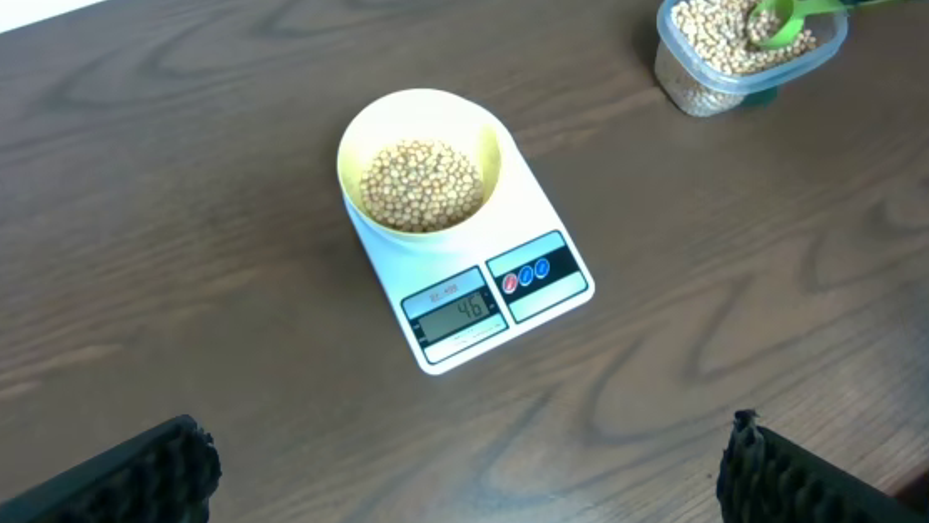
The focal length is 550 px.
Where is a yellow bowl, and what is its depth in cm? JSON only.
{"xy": [373, 131], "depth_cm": 41.2}
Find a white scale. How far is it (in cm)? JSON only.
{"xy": [545, 273], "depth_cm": 43.0}
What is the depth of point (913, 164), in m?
0.507
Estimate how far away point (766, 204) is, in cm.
48.3
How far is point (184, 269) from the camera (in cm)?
43.5
